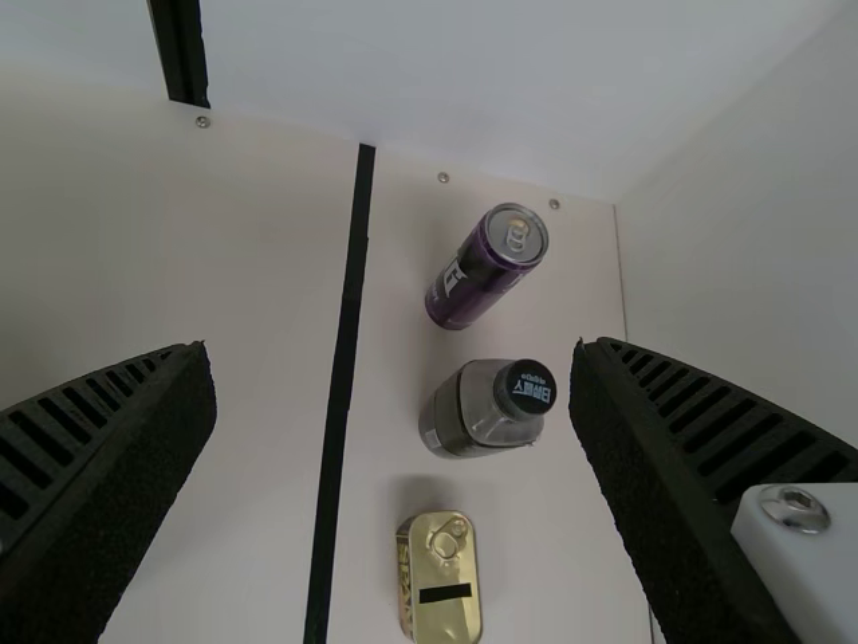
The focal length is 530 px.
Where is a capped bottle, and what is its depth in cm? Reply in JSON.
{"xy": [485, 409], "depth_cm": 36.5}
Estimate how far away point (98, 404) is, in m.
0.081
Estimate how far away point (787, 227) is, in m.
0.421
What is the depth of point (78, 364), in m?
0.420
